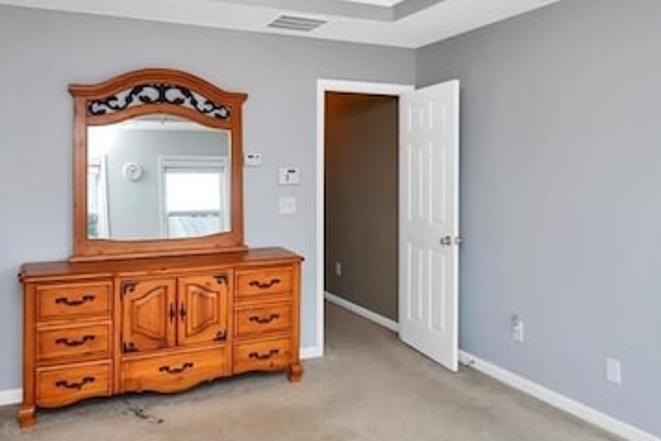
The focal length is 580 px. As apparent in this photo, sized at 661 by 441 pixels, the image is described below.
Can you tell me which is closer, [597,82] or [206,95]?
[597,82]

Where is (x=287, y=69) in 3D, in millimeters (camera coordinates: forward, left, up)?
(4134, 309, 1096)

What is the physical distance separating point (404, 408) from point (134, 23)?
2913mm

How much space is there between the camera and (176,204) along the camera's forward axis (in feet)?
12.6

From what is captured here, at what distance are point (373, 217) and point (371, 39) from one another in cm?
168

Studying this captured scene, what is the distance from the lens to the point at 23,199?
342cm

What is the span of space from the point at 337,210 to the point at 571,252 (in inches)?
117

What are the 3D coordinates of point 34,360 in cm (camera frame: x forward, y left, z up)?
(310, 159, -75)

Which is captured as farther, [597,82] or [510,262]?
[510,262]

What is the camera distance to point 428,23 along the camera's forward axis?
3.80 metres

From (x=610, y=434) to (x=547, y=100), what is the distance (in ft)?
6.16

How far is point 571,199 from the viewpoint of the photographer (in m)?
3.34

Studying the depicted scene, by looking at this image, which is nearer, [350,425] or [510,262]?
[350,425]

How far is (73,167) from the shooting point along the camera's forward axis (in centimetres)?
353

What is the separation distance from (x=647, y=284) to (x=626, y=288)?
12cm

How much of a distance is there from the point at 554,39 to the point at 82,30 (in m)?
2.86

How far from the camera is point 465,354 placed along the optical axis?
13.7 feet

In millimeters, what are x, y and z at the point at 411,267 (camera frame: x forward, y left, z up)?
(4493, -630, -361)

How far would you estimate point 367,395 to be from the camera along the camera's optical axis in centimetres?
359

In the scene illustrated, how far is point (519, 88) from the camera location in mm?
3652

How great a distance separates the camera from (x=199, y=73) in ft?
12.7
